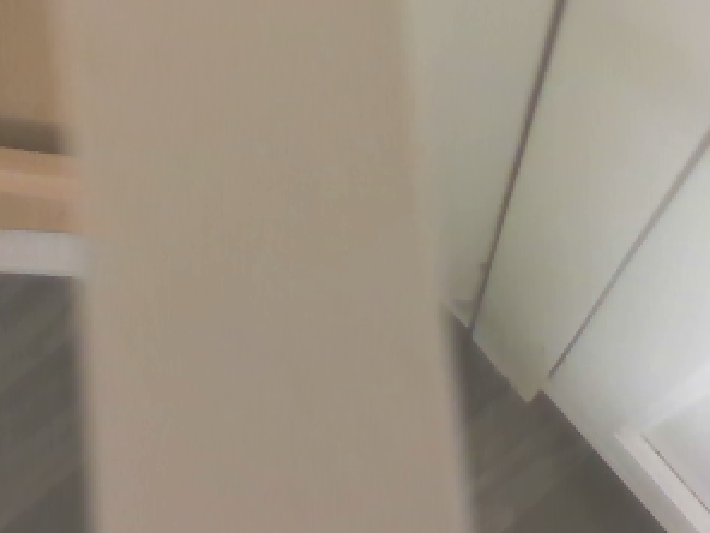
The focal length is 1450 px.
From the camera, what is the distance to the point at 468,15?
465mm

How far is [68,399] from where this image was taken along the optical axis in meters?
0.892

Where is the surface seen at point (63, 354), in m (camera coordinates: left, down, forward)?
(0.177, 0.053, 0.898)

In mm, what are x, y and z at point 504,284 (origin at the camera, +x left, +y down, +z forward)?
(-74, 9, 716)

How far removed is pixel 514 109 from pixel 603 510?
1.403 ft

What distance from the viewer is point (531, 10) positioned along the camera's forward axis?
1.391 ft

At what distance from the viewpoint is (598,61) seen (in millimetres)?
411

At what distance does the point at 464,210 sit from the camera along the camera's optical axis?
2.185 ft

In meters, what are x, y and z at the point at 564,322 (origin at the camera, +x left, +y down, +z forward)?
(-0.097, 0.026, 0.670)

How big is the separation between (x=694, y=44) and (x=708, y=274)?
12.7cm

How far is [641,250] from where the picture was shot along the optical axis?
0.499 meters

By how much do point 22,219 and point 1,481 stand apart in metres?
0.170

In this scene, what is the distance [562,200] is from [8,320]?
469mm

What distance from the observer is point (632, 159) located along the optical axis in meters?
0.446

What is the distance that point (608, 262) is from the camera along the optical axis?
54.6 centimetres

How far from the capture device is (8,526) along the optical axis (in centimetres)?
87.9
